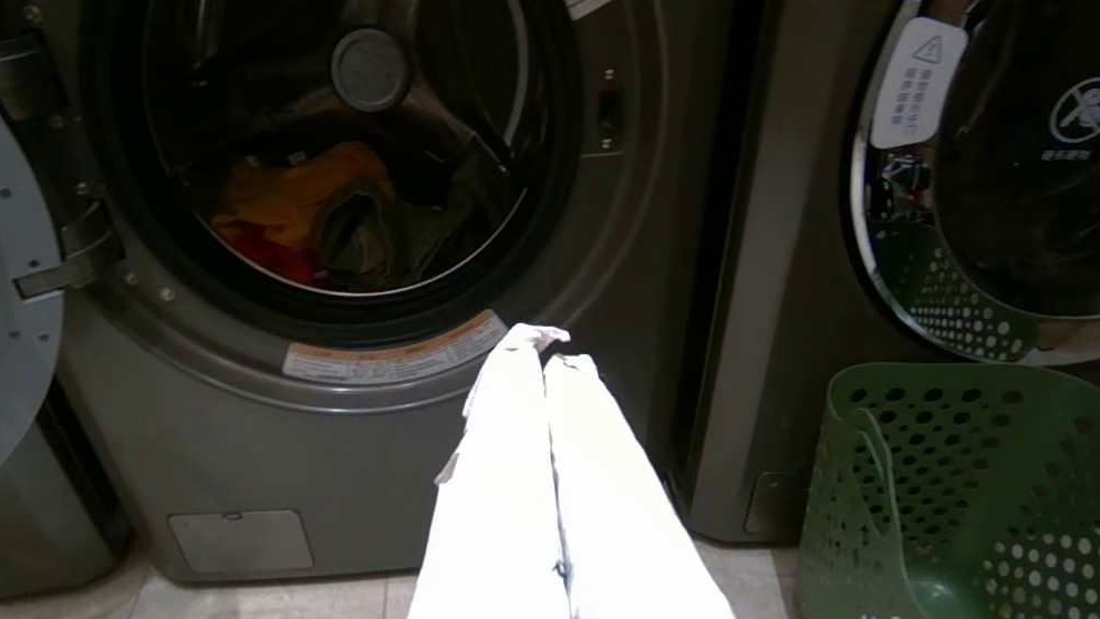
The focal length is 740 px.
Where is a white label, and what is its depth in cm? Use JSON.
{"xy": [930, 48], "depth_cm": 57.3}
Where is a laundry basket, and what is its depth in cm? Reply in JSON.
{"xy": [993, 552], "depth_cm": 83.3}
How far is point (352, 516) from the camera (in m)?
0.88
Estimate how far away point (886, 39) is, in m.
0.57
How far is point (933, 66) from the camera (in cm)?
58.0
